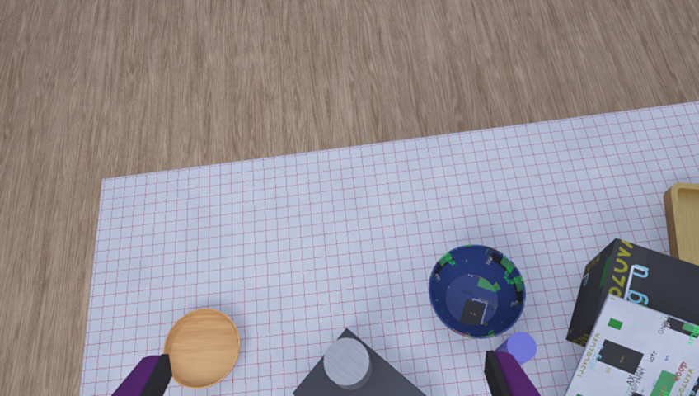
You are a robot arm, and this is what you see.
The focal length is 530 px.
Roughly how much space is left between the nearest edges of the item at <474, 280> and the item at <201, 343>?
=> roughly 17.4 cm
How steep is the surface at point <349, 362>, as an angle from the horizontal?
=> roughly 0°
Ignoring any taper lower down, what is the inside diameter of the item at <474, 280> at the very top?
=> roughly 7.8 cm
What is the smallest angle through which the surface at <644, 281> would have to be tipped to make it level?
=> roughly 0°
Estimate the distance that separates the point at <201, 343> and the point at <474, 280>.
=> roughly 25.7 cm
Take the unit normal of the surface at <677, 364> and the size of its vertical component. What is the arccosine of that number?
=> roughly 34°
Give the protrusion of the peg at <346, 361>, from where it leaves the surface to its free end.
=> roughly 4.2 cm
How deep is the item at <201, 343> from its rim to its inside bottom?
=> roughly 0.9 cm
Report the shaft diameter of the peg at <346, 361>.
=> roughly 3.6 cm
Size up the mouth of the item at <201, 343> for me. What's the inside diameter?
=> roughly 6.8 cm
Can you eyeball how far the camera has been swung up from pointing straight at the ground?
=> roughly 25°
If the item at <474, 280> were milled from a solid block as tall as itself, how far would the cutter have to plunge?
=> roughly 3.4 cm
